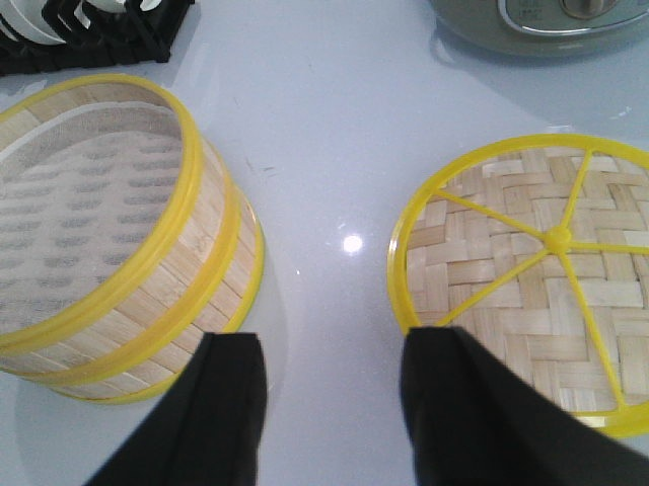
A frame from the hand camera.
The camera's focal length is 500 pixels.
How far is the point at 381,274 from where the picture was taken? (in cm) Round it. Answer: The point at 381,274 sits about 38 cm away.
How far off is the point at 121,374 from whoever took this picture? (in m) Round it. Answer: 0.33 m, roughly.
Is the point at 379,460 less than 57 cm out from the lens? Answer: yes
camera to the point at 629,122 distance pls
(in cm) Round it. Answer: Depth: 40 cm.
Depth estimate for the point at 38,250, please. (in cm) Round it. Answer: About 36 cm from the camera.
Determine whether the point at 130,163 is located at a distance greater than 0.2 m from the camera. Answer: yes
